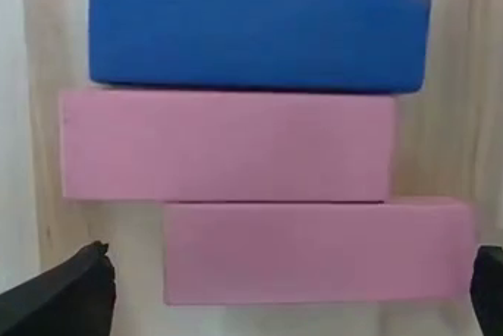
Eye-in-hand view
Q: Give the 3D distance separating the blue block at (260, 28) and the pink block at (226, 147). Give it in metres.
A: 0.027 m.
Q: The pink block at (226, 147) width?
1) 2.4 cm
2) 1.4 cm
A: 1
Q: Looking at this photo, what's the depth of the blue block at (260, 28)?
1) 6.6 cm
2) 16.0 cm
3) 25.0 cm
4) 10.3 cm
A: 4
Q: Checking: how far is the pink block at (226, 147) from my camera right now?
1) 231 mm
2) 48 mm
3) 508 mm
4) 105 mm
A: 4
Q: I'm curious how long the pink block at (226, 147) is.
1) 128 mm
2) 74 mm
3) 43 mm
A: 2
